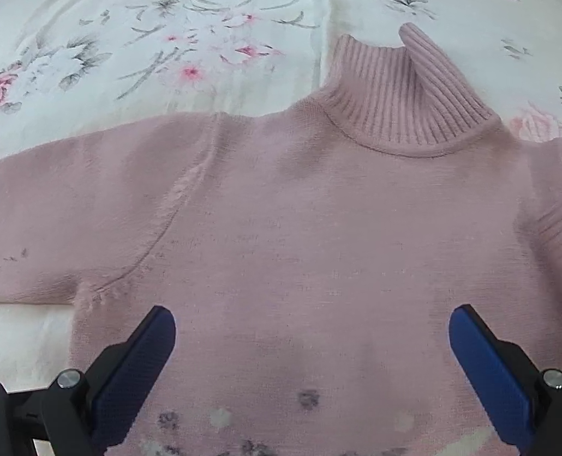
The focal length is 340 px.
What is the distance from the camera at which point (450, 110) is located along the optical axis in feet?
0.80

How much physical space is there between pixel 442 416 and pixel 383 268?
0.10 metres

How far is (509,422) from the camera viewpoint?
0.06 m

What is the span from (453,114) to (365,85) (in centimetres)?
8.8

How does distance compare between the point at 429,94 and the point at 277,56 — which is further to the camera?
the point at 277,56

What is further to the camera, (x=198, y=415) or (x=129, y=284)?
(x=129, y=284)

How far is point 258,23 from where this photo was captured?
0.34 metres

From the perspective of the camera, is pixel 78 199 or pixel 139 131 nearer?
pixel 78 199

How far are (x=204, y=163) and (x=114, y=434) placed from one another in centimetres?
20.8

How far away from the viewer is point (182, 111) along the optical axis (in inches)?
10.68

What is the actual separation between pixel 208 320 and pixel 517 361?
0.17 meters

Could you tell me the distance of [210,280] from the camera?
0.21 meters

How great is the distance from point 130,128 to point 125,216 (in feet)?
0.29

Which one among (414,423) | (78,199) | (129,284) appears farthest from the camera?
(78,199)

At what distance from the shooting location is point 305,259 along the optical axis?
0.698 ft

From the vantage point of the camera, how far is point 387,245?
21.5 centimetres

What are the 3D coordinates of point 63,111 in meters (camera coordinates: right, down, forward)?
(-0.224, -0.114, 0.274)

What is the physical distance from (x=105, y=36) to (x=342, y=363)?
448 millimetres

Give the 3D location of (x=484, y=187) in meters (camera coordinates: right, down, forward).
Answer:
(0.161, -0.032, 0.231)

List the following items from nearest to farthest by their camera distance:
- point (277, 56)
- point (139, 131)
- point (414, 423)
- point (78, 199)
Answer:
1. point (414, 423)
2. point (78, 199)
3. point (139, 131)
4. point (277, 56)

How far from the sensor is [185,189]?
23.6 centimetres

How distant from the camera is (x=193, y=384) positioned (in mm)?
175

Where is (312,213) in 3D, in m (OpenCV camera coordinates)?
(0.022, -0.010, 0.228)
